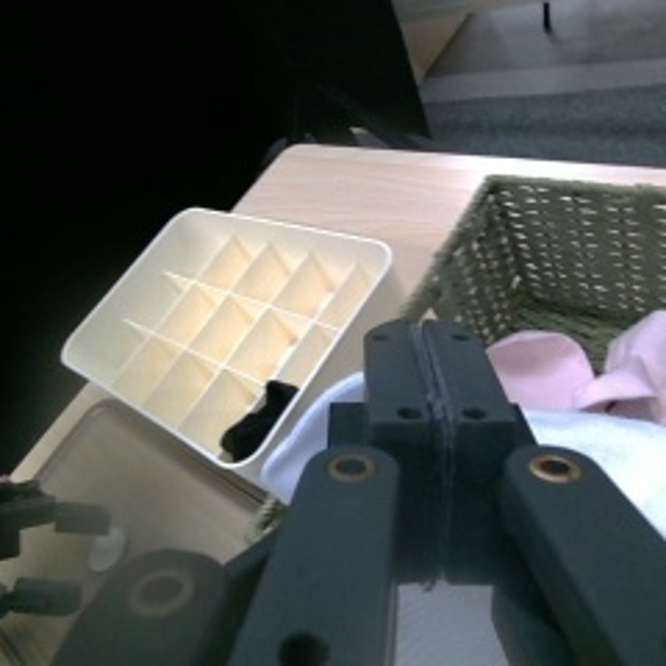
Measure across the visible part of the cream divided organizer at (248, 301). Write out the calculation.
True size ≈ 20.7 cm
Opposite edges: (155, 421), (317, 232)
Size in pixels = √((317 - 155)² + (421 - 232)²) = 249 px
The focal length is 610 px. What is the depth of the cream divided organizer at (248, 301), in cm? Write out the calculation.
Depth = focal length · true size / size in pixels = 610 · 20.7 / 249 = 50.7 cm
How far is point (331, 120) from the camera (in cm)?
171.6
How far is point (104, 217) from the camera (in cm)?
140.0
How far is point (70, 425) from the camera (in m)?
0.61
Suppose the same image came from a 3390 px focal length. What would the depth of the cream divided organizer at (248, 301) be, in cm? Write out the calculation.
Depth = focal length · true size / size in pixels = 3390 · 20.7 / 249 = 281.8 cm
